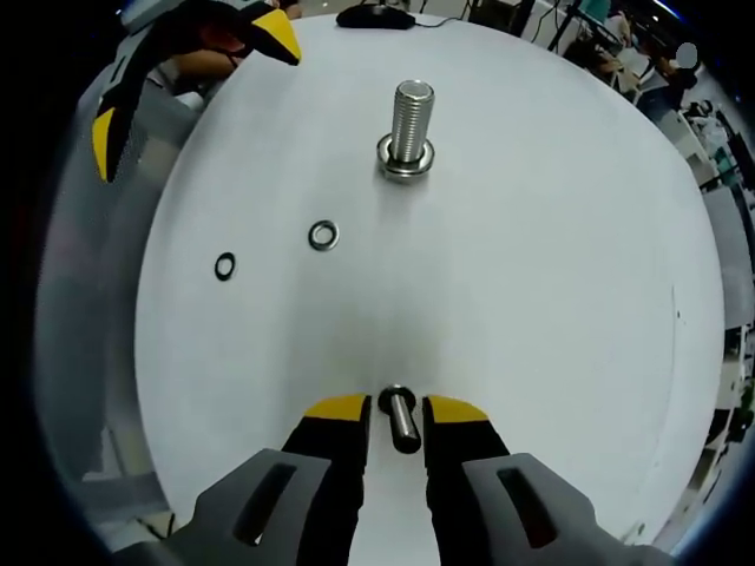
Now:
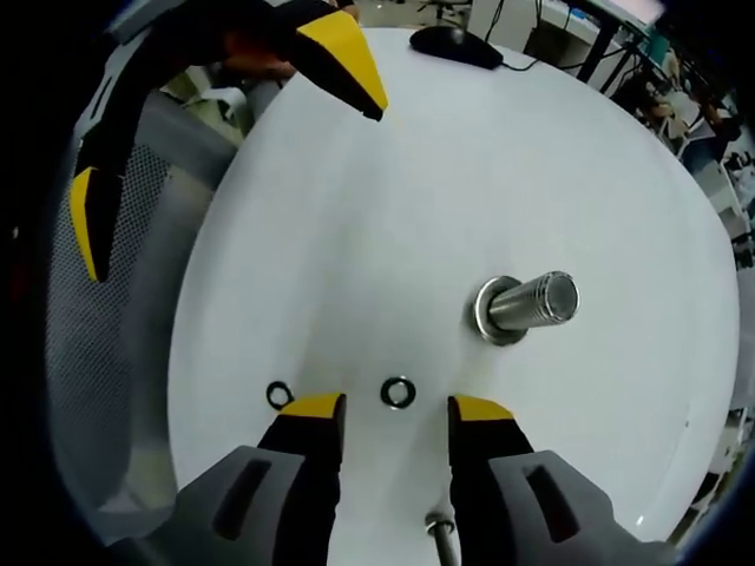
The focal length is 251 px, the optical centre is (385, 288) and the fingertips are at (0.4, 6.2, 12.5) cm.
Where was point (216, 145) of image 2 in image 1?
[182, 113]
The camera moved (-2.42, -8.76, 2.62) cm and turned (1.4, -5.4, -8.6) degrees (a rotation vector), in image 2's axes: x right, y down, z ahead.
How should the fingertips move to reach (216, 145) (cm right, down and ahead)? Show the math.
Same point in image 1: (182, 113)
Lens distortion: too large to triangulate
Depth ≈ 15.4 cm
Right of the camera ≈ -14.7 cm
Down from the camera ≈ -12.4 cm
From the fingertips = (right, down, depth) - fingertips = (-14.7, -12.4, 15.4) - (0.4, 6.2, 12.5) = (-15.1, -18.6, 2.9) cm
Between the fingers? no
